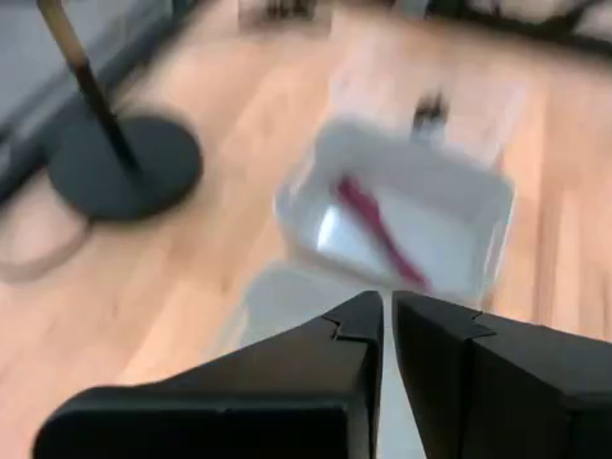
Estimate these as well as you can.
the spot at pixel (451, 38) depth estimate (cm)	62.9
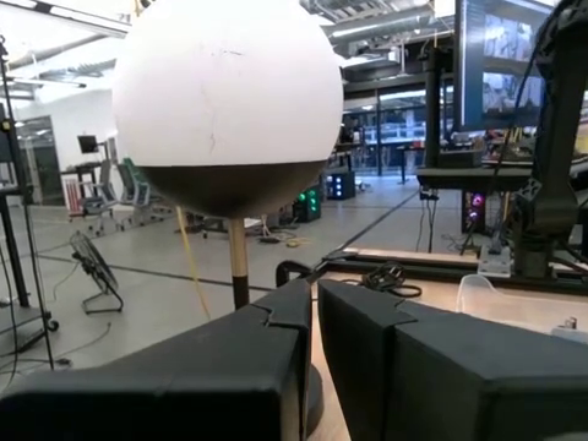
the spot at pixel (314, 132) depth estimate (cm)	30.5
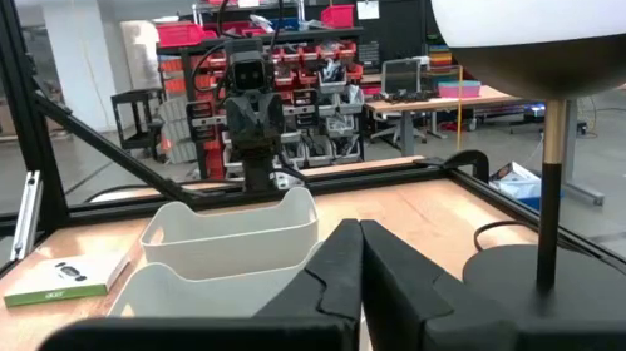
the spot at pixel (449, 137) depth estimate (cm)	397.6
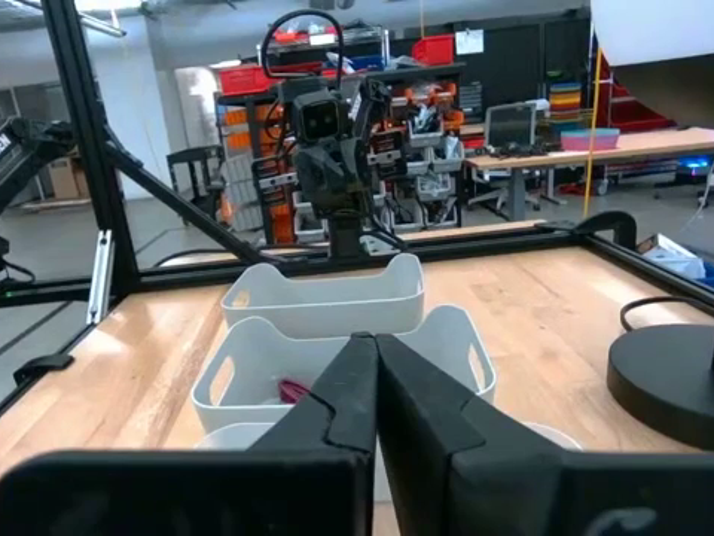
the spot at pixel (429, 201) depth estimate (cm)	236.2
